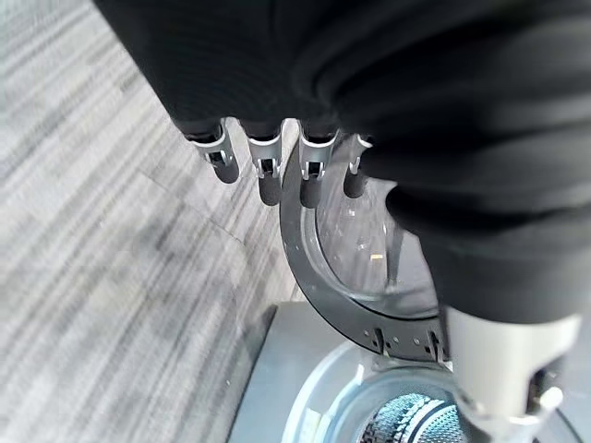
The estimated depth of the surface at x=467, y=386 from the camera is 0.083 m.
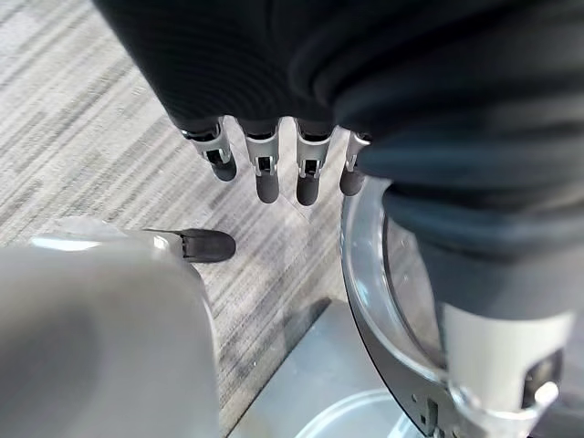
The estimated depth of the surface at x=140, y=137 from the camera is 0.500 m.
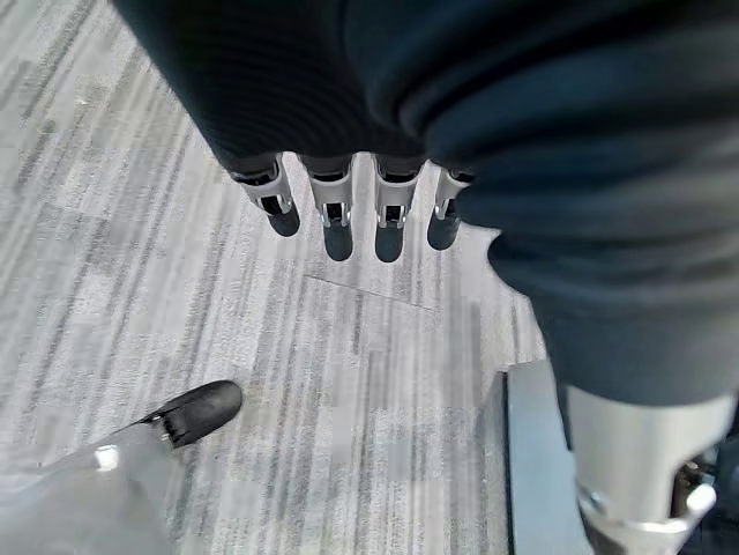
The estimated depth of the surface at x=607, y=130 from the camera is 0.047 m.
